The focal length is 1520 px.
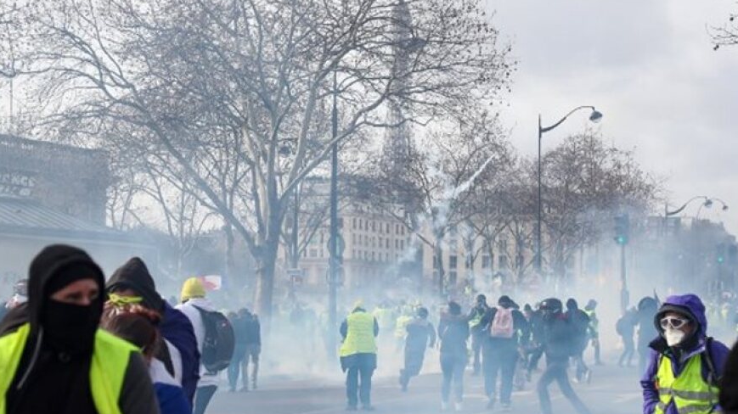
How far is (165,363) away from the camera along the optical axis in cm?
582

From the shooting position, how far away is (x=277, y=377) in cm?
3778

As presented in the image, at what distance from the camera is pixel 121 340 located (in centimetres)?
431

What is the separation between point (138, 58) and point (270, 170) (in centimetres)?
487

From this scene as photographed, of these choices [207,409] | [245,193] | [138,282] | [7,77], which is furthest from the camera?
[245,193]

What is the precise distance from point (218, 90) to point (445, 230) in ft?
116

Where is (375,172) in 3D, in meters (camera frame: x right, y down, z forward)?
(0.28, -1.41, 62.42)

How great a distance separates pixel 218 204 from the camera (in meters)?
40.3

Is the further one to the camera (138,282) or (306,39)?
(306,39)

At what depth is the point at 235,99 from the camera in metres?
42.1

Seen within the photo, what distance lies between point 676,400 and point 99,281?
479 cm

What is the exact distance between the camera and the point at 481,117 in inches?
1567

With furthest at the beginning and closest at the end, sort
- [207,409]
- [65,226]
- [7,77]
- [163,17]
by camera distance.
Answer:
[65,226]
[163,17]
[7,77]
[207,409]

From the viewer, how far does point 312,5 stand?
1536 inches

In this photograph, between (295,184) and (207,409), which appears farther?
(295,184)

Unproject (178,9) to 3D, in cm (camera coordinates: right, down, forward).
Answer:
(-473, -491, 3792)

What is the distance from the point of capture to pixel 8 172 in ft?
187

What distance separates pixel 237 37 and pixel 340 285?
696cm

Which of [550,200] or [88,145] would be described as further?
[550,200]

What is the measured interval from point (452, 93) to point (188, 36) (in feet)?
22.4

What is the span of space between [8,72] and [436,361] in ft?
64.7

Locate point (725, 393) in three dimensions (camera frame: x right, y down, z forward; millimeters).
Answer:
(791, 413, 3374)

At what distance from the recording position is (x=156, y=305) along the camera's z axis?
660 centimetres
